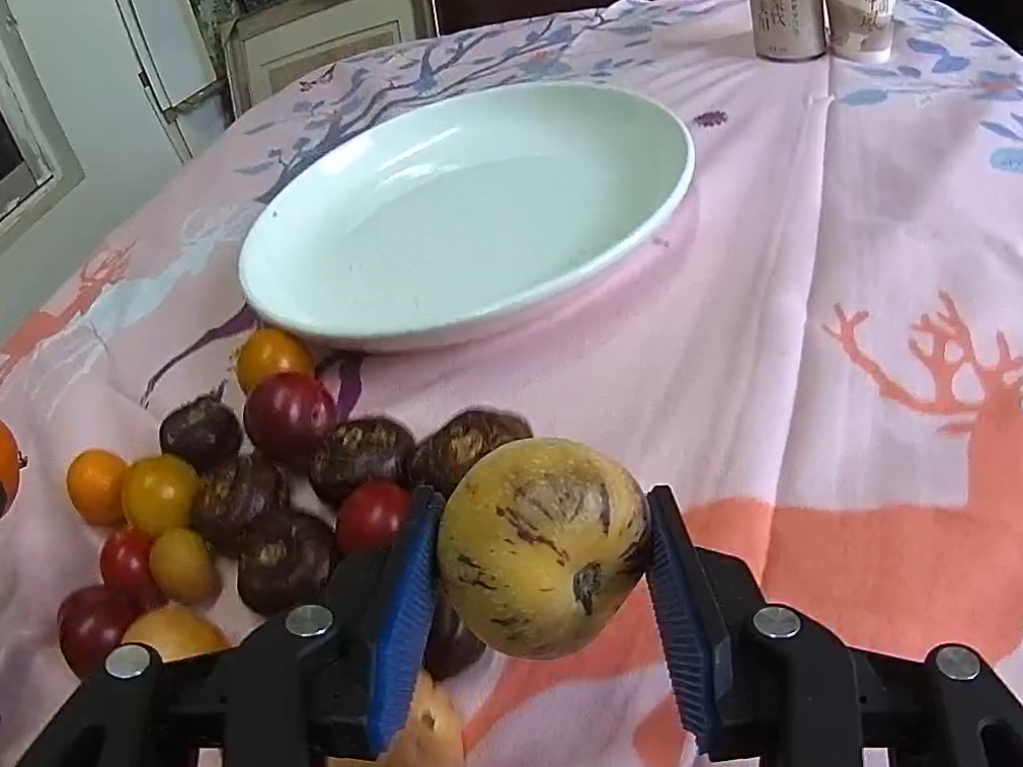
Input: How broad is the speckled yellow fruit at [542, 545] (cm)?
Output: Approx. 4 centimetres
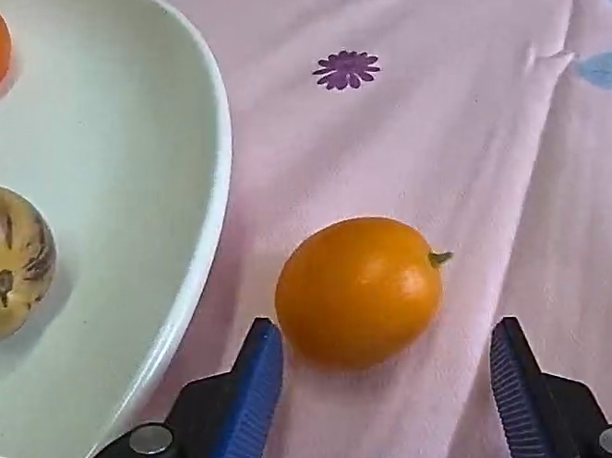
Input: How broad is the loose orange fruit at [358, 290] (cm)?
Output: Approx. 3 centimetres
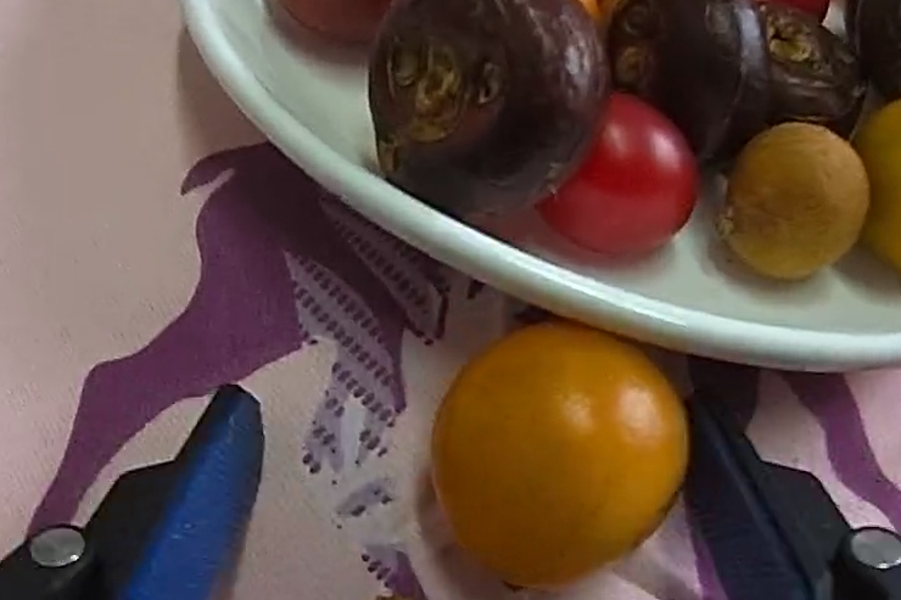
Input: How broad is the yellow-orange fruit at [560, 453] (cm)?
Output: Approx. 4 centimetres
